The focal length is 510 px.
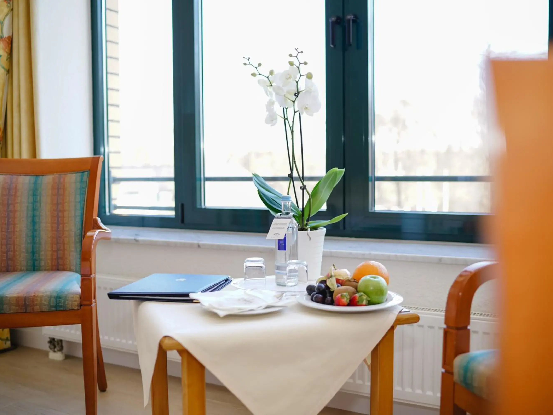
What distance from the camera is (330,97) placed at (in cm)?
221

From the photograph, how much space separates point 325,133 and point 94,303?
1162 millimetres

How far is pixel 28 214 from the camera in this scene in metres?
2.15

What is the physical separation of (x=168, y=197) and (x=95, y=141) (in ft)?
1.91

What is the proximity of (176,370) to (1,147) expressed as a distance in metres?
1.47

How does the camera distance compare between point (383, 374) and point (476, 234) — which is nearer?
point (383, 374)

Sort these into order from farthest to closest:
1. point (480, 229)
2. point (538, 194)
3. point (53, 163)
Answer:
point (53, 163), point (480, 229), point (538, 194)

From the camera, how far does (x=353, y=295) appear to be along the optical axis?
122cm

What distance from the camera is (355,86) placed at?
2.15 meters

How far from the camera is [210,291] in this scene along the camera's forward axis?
1.38 m

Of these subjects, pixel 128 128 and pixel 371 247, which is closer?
pixel 371 247

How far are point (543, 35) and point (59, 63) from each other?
229cm

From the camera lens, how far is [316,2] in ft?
7.41

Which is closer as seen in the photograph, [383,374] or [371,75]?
[383,374]

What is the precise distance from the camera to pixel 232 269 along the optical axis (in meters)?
2.19

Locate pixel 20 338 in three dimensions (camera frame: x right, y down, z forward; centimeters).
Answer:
(-139, 71, 282)

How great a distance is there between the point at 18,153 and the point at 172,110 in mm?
797

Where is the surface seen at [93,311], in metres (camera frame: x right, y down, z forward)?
(-0.64, 0.36, 1.81)

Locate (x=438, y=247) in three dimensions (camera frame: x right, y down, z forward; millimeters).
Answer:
(618, 153, 1937)

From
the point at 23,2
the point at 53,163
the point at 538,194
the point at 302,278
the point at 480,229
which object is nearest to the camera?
the point at 538,194

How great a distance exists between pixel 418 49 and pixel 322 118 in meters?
0.49

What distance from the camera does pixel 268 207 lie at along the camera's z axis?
167cm

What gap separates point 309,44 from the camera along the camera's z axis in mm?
2273
